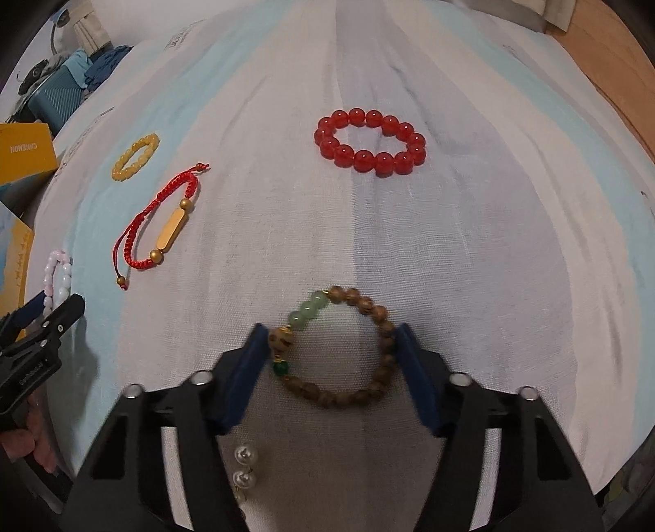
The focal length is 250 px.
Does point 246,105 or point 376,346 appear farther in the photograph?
point 246,105

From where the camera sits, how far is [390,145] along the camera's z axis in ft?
0.54

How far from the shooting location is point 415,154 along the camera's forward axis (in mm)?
153

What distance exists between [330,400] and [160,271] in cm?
12.5

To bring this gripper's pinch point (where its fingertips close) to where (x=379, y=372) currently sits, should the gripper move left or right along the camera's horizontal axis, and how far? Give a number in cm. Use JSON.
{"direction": "right", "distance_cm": 2.0}

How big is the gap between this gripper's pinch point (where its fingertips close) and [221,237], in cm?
8.7

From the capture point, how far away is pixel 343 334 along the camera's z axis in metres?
0.12

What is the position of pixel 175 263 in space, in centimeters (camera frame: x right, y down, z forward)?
(-9.8, -0.2, 13.4)

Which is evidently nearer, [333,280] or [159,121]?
[333,280]

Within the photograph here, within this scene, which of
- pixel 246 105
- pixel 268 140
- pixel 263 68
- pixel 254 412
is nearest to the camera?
pixel 254 412

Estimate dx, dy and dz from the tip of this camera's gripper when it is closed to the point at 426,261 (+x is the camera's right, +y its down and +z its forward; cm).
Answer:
(4.9, -3.9, 0.0)

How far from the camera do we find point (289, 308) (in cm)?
12.3

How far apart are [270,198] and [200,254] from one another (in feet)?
0.18

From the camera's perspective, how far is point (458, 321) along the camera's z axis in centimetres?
11.6

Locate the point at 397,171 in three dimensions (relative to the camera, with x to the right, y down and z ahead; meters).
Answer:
(0.042, -0.062, 0.154)

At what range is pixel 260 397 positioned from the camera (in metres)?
0.11

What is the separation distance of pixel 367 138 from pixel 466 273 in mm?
118

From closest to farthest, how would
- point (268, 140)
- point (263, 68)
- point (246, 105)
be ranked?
1. point (268, 140)
2. point (246, 105)
3. point (263, 68)

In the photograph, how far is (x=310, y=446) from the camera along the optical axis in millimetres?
96

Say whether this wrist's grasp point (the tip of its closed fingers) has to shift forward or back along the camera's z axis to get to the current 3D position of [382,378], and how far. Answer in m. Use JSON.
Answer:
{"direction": "back", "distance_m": 0.022}

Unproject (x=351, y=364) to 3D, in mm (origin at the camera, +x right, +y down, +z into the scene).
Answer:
(8, 46, 111)

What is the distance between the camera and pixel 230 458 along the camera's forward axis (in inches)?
3.65

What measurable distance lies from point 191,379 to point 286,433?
56 millimetres

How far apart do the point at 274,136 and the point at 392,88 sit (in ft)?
0.44

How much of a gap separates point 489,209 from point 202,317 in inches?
7.33

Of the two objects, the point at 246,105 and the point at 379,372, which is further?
the point at 246,105

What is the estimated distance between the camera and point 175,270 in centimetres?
13.2
